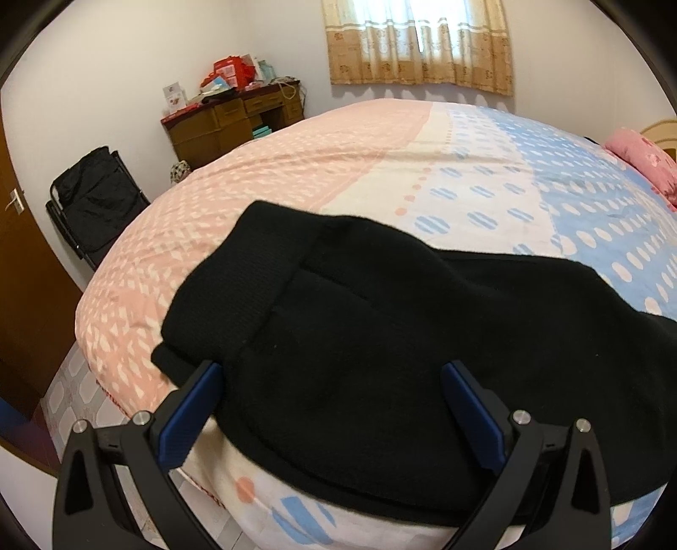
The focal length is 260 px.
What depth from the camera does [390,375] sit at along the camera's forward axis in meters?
0.10

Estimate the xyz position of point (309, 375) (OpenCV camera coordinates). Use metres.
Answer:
(-0.009, 0.036, 0.103)

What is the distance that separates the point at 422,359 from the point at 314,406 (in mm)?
51

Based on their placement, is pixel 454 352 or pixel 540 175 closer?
pixel 454 352

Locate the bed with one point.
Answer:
(360, 161)

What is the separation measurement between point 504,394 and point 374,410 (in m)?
0.06

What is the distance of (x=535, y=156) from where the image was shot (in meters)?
0.35

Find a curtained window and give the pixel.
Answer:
(419, 42)

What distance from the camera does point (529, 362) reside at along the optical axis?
0.324 feet

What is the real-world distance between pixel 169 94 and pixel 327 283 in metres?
2.02

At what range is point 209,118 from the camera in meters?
1.25

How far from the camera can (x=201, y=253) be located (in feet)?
0.62

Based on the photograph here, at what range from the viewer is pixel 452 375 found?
0.09 meters

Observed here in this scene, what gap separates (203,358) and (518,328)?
0.524ft

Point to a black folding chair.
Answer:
(93, 199)

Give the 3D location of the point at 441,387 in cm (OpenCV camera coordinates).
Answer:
(4.7, 4.2, 9.8)

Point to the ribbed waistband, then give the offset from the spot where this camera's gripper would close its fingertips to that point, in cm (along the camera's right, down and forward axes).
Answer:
[237, 288], offset (-4.8, -3.5, -0.4)

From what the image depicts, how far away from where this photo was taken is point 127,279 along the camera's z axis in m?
0.19

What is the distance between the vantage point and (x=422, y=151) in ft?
1.10

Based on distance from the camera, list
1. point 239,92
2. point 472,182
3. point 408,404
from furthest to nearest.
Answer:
point 239,92, point 472,182, point 408,404

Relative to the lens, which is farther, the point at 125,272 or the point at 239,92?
the point at 239,92

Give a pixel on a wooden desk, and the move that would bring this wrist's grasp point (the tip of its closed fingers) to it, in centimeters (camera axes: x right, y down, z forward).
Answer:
(233, 123), offset (-65.0, -113.7, 125.0)
